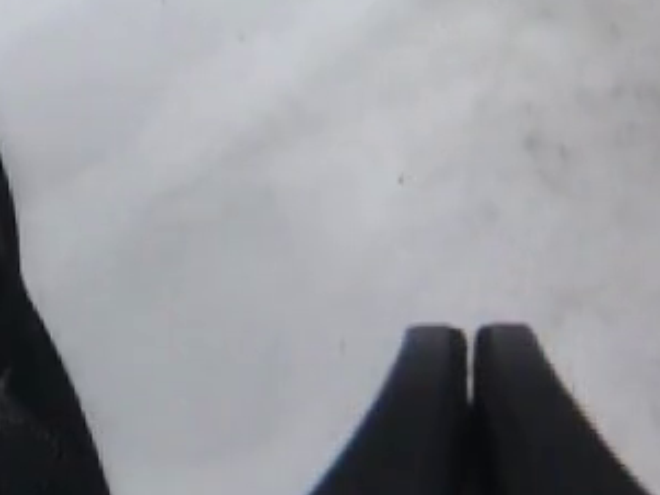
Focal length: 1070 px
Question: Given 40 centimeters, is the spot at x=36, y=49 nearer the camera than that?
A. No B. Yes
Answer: A

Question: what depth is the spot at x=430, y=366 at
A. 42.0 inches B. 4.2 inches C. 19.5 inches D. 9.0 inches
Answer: B

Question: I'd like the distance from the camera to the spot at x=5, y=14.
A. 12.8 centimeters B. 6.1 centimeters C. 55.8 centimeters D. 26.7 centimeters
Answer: C

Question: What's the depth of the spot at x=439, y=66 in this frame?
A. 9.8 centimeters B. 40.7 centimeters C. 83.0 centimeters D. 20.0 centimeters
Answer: B

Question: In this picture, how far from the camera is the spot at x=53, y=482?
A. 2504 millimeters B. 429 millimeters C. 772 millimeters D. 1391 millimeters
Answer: B

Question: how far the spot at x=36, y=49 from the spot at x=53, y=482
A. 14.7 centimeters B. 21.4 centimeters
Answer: B

